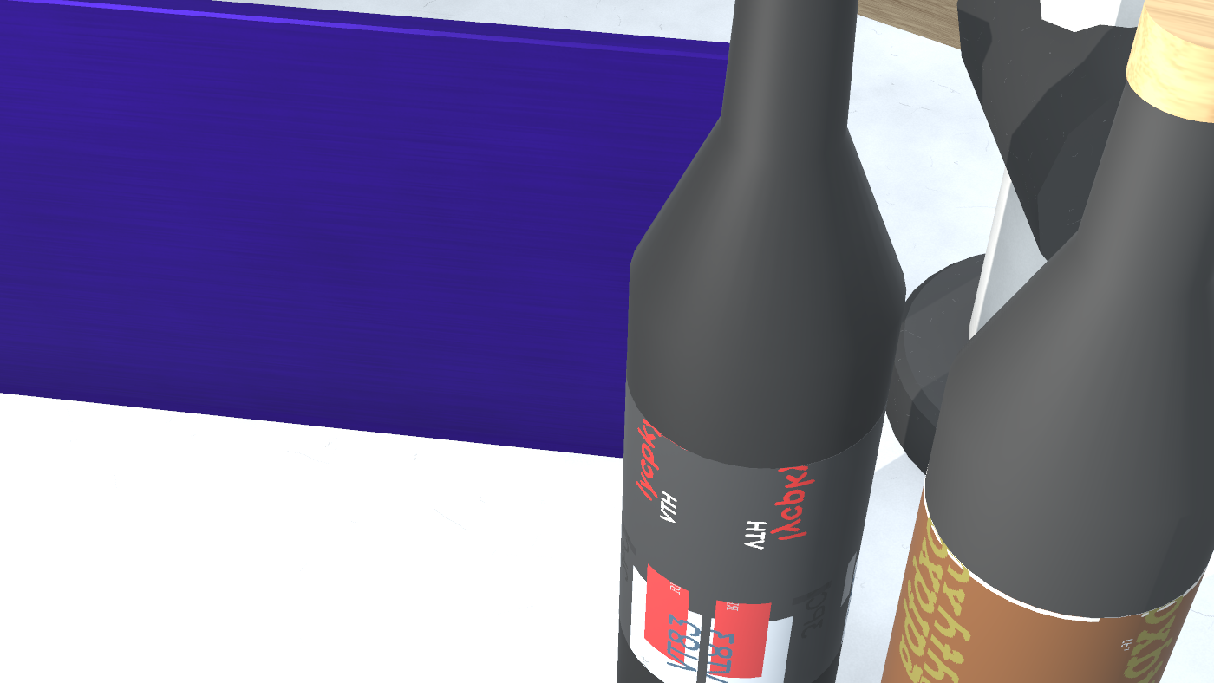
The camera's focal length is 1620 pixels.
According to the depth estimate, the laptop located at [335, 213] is 56 centimetres from the camera.
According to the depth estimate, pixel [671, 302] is 42 centimetres from the camera.
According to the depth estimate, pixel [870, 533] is 62 centimetres from the camera.
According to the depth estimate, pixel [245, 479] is 64 centimetres from the camera.
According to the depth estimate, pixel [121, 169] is 56 centimetres from the camera.
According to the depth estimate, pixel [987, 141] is 81 centimetres from the camera.
